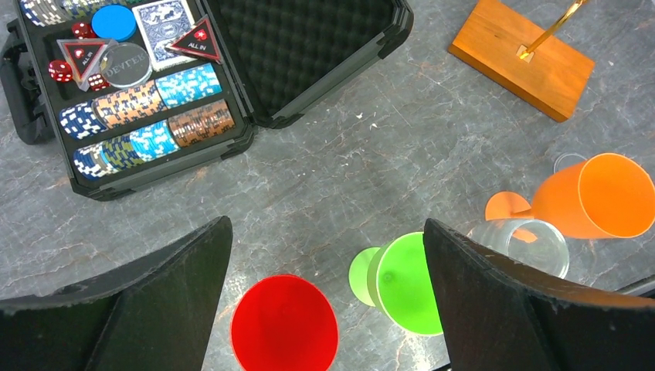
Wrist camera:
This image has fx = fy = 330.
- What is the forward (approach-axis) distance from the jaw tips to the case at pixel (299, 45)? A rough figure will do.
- ~29 centimeters
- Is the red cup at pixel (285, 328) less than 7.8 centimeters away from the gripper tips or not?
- no
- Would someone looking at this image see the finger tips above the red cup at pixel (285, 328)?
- yes
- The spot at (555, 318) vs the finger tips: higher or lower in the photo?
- lower
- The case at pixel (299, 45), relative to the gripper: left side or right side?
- left
